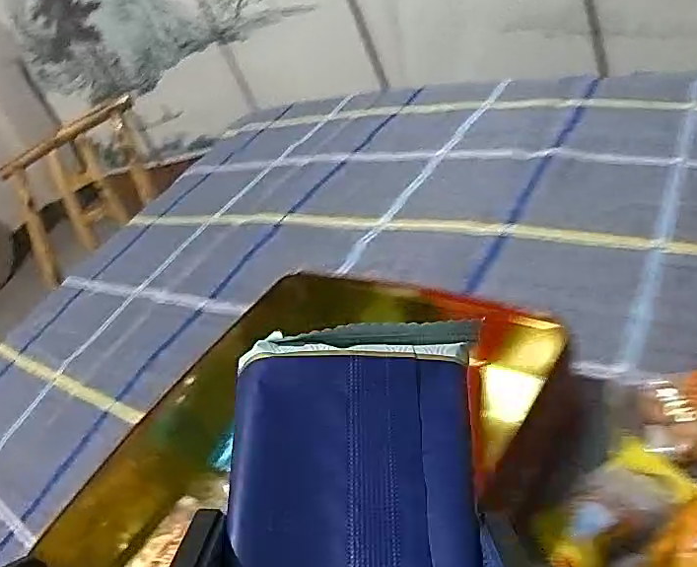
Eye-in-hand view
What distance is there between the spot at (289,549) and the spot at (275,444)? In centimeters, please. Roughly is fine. 2cm.
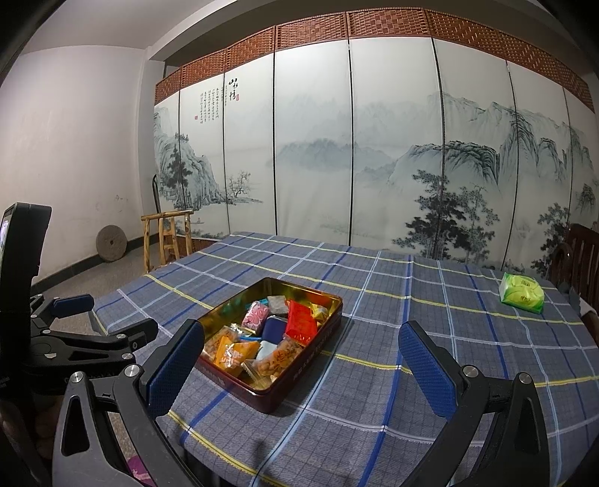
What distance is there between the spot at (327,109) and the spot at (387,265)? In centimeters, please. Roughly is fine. 98cm.
